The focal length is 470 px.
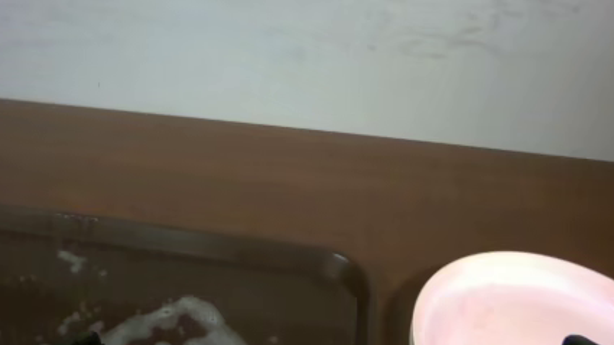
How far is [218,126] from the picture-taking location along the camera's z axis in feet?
2.075

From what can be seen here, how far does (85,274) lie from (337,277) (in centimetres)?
19.1

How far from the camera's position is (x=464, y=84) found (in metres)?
0.588

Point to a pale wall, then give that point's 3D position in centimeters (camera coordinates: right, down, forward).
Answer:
[231,15], at (-9.1, -19.2, 58.2)

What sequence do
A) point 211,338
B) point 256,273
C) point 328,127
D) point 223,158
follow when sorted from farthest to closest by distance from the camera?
point 328,127
point 223,158
point 256,273
point 211,338

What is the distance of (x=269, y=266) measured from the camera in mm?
377

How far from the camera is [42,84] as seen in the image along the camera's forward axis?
0.654 metres

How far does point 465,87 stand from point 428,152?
0.094 m

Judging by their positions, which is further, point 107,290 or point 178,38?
point 178,38

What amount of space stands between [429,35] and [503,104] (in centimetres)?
13.3

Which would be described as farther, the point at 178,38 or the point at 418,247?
the point at 178,38

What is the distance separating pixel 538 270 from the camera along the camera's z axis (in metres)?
0.351

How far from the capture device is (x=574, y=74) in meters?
0.565

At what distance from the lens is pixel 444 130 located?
2.028 ft

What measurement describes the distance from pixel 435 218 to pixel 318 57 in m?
0.259

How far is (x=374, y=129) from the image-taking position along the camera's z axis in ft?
2.066

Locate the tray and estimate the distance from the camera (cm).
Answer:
(305, 318), 32.9 cm

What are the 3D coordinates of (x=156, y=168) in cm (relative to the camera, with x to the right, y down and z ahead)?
(-16.3, -0.4, 52.0)

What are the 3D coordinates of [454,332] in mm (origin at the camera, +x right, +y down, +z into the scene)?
(103, 111, 317)
